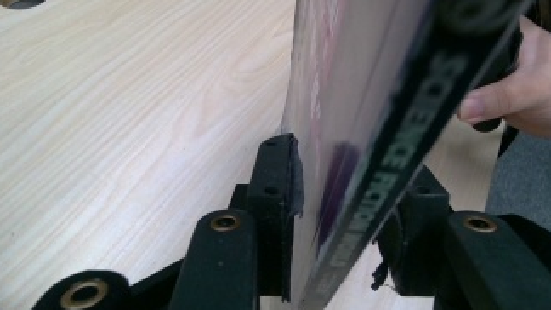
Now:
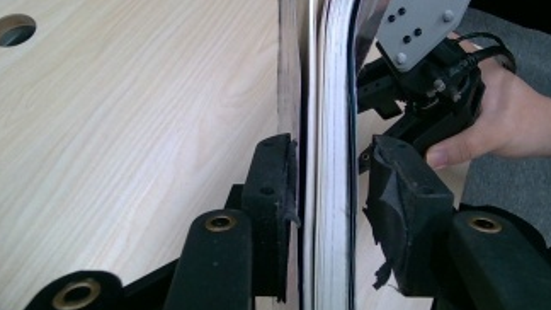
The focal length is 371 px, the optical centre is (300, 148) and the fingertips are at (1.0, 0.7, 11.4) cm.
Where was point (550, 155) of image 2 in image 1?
out of view
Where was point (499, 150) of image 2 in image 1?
[541, 107]
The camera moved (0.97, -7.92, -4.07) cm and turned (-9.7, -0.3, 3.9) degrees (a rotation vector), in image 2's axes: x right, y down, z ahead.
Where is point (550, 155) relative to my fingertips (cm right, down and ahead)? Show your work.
In image 1: out of view, so can't triangulate
Depth ≈ 29.3 cm
Right of the camera ≈ 19.9 cm
Down from the camera ≈ 0.6 cm
Offset = (right, down, depth) - fingertips = (19.9, 0.6, 29.3) - (1.0, 0.7, 11.4) = (18.9, -0.1, 17.9) cm
Between the fingers? no
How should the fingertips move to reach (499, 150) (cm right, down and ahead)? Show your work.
In image 1: (541, 107)
Lens distortion: small
Corrected for the turn = (541, 107) rotated by (9.7, 0.3, -3.9) degrees = (547, 24)
Disparity in y = 24 - 150 = -126 px
Pixels from centre = 24 - 148 = -124 px
Depth = (focal length × move down - pixels from centre × move ahead) / disparity = (371 × (-7.92) - (-124) × (-4.07)) / (-126) = (-2938.32 - 504.68) / (-126) = -3443 / (-126) = 27.3 cm
Right of the camera = (x - centre x) × depth / focal length = (499 - 300) × 27.3 / 371 = 14.6 cm
Down from the camera = (y - centre y) × depth / focal length = (150 - 148) × 27.3 / 371 = 0.1 cm
Offset = (right, down, depth) - fingertips = (14.6, 0.1, 27.3) - (1.0, 0.7, 11.4) = (13.6, -0.6, 15.9) cm
Between the fingers? no
